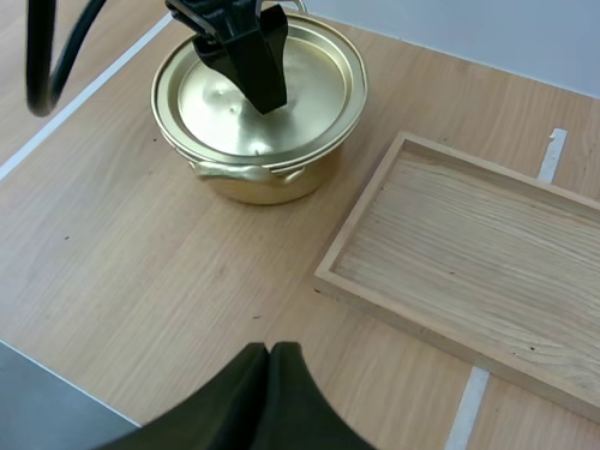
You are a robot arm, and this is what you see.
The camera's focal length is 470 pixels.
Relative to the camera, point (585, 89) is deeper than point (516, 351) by 135 millimetres.
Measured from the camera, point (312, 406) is 82 millimetres away.
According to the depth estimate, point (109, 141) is 457 millimetres from the camera.
